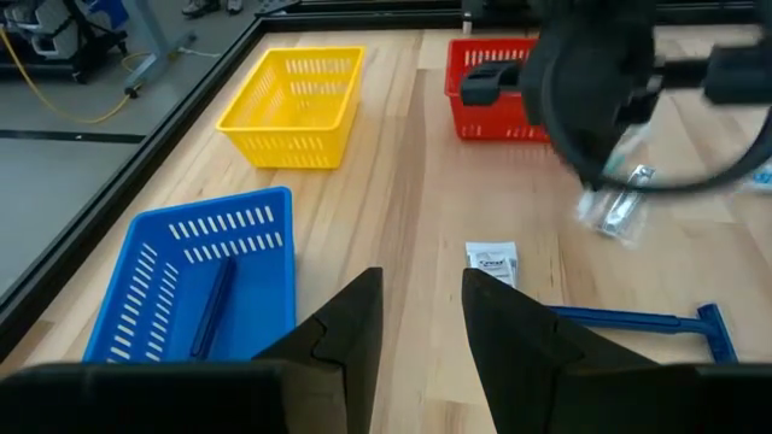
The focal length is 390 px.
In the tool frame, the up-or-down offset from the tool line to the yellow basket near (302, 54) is 8.1 cm up.
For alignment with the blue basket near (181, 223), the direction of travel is left.
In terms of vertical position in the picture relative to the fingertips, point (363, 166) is further up.
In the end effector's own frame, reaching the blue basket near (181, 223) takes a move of 16.1 cm left, 4.2 cm down and 16.6 cm forward.
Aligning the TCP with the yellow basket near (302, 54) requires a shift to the left.
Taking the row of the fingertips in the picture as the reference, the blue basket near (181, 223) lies above it.
